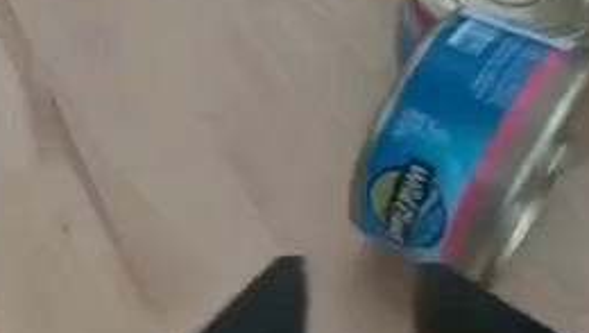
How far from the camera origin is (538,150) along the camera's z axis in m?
0.186

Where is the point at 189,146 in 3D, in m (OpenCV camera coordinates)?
(-0.040, -0.008, 0.274)

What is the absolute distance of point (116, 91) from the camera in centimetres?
28.7

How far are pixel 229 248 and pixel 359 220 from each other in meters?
0.061

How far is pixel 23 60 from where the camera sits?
29.5 cm

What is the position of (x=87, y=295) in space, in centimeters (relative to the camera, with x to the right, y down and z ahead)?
(-6.8, 4.2, 23.8)

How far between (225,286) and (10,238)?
75 millimetres

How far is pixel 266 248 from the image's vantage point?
0.826ft

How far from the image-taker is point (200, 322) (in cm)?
23.5

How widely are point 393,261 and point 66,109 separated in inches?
5.36

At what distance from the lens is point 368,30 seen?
31.5cm

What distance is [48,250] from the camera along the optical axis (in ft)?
0.808

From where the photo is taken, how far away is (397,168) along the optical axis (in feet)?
0.635

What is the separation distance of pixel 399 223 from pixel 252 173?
85 mm

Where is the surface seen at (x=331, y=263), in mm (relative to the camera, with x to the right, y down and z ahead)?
(13, 33, 250)

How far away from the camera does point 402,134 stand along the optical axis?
0.193 metres

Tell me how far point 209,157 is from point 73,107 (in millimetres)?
58

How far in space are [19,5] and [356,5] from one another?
0.146m
